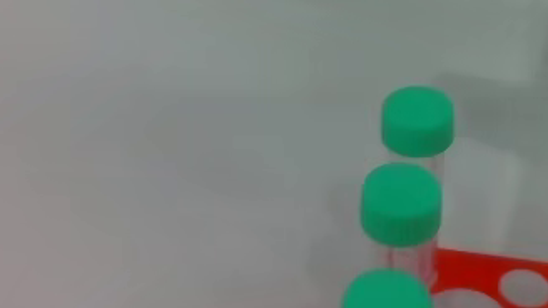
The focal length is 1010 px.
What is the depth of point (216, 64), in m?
0.50
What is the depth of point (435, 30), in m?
0.54
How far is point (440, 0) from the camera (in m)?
0.57
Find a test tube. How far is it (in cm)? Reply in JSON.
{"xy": [400, 191], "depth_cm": 25.4}
